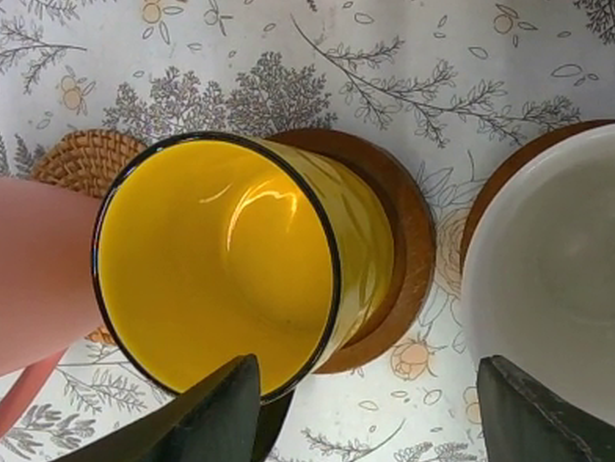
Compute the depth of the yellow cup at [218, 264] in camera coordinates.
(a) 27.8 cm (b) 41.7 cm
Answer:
(a) 27.8 cm
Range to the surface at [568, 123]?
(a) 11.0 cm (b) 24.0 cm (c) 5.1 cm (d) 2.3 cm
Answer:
(b) 24.0 cm
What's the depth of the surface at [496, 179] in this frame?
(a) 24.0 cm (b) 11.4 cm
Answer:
(a) 24.0 cm
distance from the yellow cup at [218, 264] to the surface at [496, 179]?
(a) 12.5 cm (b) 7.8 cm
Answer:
(a) 12.5 cm
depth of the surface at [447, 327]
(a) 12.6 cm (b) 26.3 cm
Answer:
(b) 26.3 cm
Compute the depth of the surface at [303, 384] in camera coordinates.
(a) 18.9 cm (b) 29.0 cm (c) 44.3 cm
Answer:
(b) 29.0 cm
